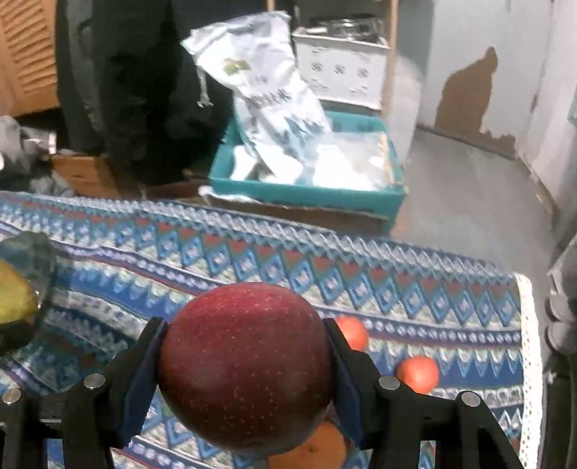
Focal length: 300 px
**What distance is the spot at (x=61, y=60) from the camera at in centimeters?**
47.0 cm

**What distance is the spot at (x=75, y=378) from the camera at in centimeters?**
23.2 cm

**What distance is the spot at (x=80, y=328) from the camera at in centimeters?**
26.9 cm

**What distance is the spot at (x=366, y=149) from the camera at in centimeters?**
48.4 cm

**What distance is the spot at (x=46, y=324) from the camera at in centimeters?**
27.8 cm

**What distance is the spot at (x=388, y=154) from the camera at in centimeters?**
45.4 cm

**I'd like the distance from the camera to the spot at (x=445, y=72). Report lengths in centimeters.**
117.7 cm

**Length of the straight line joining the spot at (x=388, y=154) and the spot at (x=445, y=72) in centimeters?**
118.3 cm

